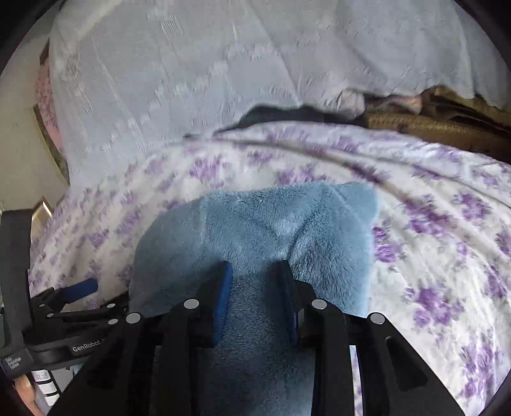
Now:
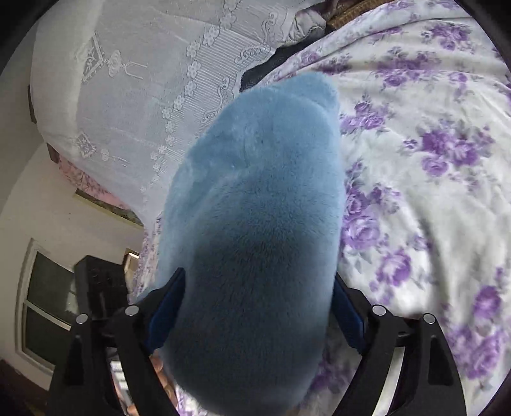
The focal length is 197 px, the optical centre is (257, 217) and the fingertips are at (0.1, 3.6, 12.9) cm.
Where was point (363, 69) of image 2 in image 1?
[392, 194]
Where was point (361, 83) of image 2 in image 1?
[389, 209]
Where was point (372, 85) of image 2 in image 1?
[398, 219]
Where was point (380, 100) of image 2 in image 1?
[398, 237]
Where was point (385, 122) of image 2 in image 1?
[395, 259]
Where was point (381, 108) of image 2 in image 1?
[396, 244]
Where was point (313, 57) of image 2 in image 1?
[352, 148]
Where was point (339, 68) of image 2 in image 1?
[371, 177]
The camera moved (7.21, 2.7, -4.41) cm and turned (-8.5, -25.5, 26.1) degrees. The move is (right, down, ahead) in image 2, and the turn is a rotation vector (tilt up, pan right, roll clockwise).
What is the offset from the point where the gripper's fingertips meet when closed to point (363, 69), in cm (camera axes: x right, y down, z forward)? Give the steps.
Same point in image 1: (392, 194)
Lens distortion: large, but it has little effect on this depth
Without the rotation = (392, 194) rotated by (8.5, 25.5, -26.1) degrees = (554, 12)
Shift in x = 554 - 363 = 191 px
Pixels from centre = 554 - 257 = 297 px
Depth = (focal length * move right - pixels from centre * move ahead) / shift = (197 * 7.21 - 297 * (-4.41)) / 191 = (1420.37 - (-1309.77)) / 191 = 2730.14 / 191 = 14.3 cm
Right of the camera: about 11.4 cm
Down from the camera: about -15.9 cm
From the fingertips = (right, down, depth) - fingertips = (11.4, -15.9, 14.3) - (0.1, 3.6, 12.9) = (11.3, -19.5, 1.4) cm
Would the fingertips close on that exact spot? no
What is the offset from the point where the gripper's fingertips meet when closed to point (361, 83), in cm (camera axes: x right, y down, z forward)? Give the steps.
Same point in image 1: (389, 209)
Lens distortion: large, but it has little effect on this depth
Without the rotation = (389, 209) rotated by (8.5, 25.5, -26.1) degrees = (557, 39)
Shift in x = 557 - 361 = 196 px
Pixels from centre = 557 - 257 = 300 px
Depth = (focal length * move right - pixels from centre * move ahead) / shift = (197 * 7.21 - 300 * (-4.41)) / 196 = (1420.37 - (-1323)) / 196 = 2743.37 / 196 = 14.0 cm
Right of the camera: about 10.2 cm
Down from the camera: about -13.2 cm
From the fingertips = (right, down, depth) - fingertips = (10.2, -13.2, 14.0) - (0.1, 3.6, 12.9) = (10.1, -16.8, 1.1) cm
Would the fingertips close on that exact spot? no
